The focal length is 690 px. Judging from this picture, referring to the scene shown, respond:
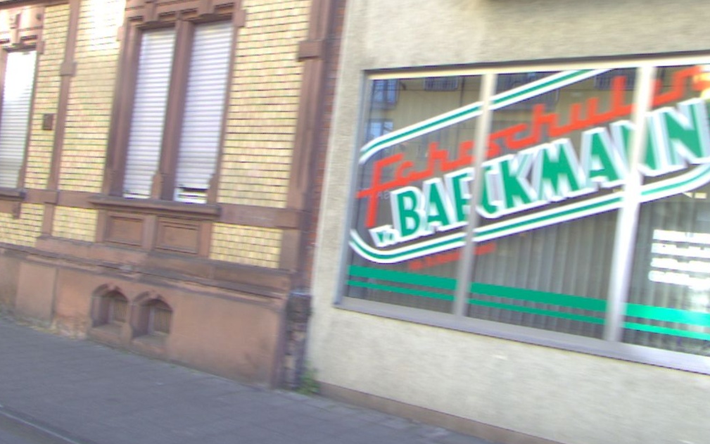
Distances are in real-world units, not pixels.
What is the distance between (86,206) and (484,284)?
563 cm

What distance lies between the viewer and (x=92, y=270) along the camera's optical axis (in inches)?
355

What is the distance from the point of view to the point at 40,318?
9.52 meters

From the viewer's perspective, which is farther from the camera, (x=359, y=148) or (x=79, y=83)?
(x=79, y=83)

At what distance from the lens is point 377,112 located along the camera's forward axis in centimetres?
748

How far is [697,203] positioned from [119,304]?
681cm

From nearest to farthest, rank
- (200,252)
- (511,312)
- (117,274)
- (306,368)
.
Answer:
(511,312) < (306,368) < (200,252) < (117,274)

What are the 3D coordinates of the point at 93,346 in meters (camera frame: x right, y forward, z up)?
(-3.15, 8.51, -1.46)

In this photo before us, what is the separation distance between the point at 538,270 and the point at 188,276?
4.00 metres

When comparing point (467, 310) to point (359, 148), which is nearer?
point (467, 310)

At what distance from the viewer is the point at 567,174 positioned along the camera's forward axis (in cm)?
580

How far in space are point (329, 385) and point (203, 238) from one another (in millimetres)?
2310

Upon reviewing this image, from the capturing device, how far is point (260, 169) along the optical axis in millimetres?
7654

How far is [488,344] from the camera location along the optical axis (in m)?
5.96

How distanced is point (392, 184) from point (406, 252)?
683mm

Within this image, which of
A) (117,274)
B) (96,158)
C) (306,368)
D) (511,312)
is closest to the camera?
(511,312)

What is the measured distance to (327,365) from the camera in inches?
275

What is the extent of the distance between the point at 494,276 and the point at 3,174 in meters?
8.52

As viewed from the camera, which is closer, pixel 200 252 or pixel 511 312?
pixel 511 312

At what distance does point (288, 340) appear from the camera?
714 centimetres

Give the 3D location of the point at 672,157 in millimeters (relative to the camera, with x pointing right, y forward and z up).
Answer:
(2478, 5318, 481)

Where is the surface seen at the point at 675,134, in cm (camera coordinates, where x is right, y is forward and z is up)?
(250, 534, 66)

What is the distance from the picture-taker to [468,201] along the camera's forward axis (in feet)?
20.8
